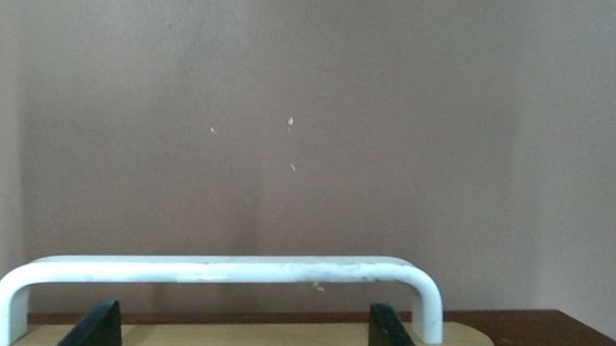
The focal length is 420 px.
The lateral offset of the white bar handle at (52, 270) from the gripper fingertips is 2.9in to the left.
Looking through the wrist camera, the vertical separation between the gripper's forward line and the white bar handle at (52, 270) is 0.9in up.
